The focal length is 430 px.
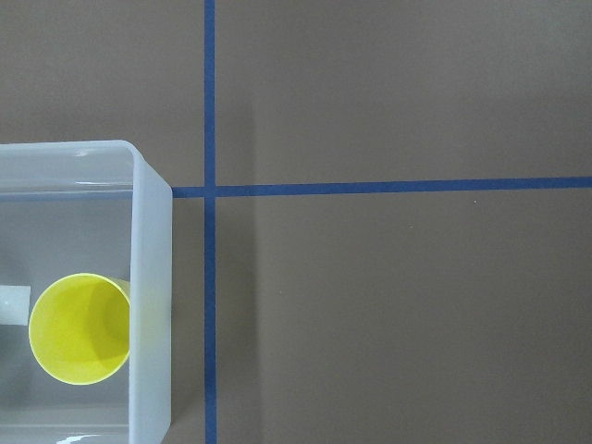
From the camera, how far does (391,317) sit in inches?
15.05

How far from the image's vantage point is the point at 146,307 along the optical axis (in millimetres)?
311

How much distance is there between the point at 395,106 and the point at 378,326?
20.2cm

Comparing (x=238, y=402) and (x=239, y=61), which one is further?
(x=239, y=61)

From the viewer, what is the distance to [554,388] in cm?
37.4

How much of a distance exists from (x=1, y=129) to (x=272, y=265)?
0.288 meters

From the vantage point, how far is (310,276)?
387 millimetres

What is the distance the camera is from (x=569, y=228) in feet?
1.268

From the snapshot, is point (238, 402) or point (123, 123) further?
point (123, 123)

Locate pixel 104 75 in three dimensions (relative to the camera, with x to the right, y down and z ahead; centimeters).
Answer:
(-18.3, -14.2, 40.9)

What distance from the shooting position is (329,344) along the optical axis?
0.381m

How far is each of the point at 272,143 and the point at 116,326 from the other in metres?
0.218

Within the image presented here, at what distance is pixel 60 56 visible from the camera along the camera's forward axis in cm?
41.2

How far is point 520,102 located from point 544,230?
12.1cm

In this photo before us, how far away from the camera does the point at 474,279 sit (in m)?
0.384

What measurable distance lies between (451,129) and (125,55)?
0.316 meters

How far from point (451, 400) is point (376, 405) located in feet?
0.217

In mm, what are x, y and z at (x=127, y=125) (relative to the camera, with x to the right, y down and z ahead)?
(-159, -93, 404)

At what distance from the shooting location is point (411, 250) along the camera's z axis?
38.8 cm

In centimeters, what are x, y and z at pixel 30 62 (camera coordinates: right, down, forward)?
(-25.6, -15.6, 41.2)
